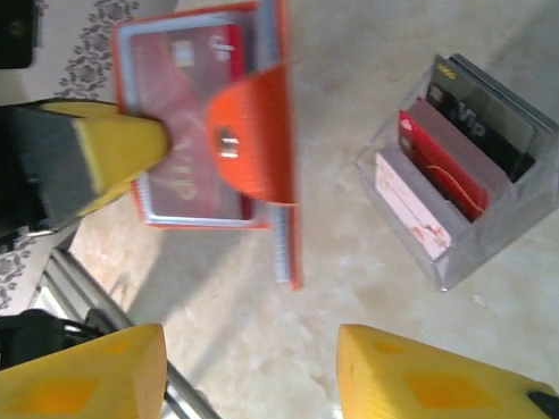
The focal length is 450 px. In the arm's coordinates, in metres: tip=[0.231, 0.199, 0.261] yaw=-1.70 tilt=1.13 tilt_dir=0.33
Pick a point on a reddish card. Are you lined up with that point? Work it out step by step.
Reddish card: pixel (185, 122)
Where the gripper would land if lowered vertically: (550, 385)
Gap right in the image ≈ -0.067 m
Gap up in the image ≈ 0.104 m
Image right, in the arm's axes = (cos(yaw), sin(yaw)) = (cos(-1.70), sin(-1.70)) = (-0.129, -0.992)
Image up, in the arm's axes = (-sin(yaw), cos(yaw)) = (0.992, -0.129)
Move = gap right × image right + gap up × image up = -0.067 × (-0.129, -0.992) + 0.104 × (0.992, -0.129) = (0.112, 0.053) m
Goal = tip + move = (0.231, 0.199) + (0.112, 0.053) = (0.343, 0.252) m
Length of the move = √(0.112² + 0.053²) = 0.124 m
Lined up (within 0.02 m)? 0.124 ≥ 0.02, so no
